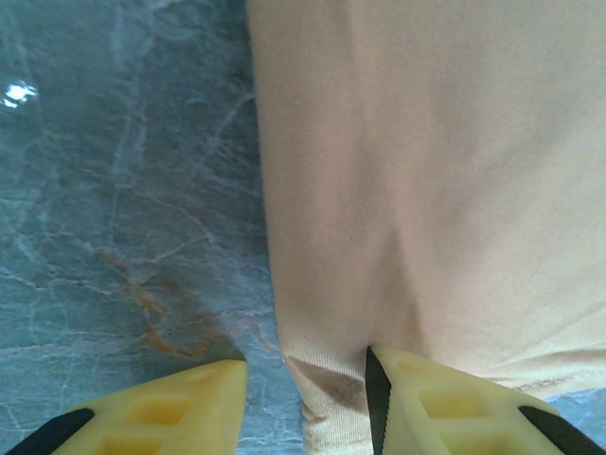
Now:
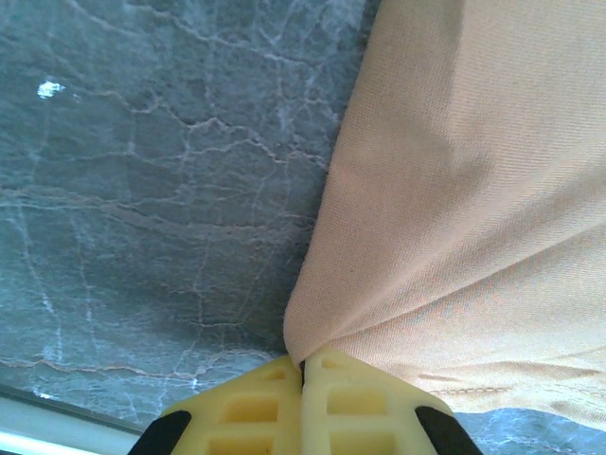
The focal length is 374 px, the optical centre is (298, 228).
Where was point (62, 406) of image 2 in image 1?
out of view
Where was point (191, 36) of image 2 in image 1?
out of view
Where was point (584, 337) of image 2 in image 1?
hidden
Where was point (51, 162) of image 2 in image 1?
out of view
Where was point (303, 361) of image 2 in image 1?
on the gripper
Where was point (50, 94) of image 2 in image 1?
out of view
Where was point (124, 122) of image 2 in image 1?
out of view
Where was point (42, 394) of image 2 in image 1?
out of view
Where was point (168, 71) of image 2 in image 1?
out of view
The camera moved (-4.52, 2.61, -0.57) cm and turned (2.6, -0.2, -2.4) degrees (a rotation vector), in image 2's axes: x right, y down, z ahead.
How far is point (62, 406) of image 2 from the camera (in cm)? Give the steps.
Same point in image 1: out of view, so can't triangulate
Estimated depth ≈ 10.6 cm
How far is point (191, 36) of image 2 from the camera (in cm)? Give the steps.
Same point in image 1: out of view, so can't triangulate
Estimated depth ≈ 6.2 cm
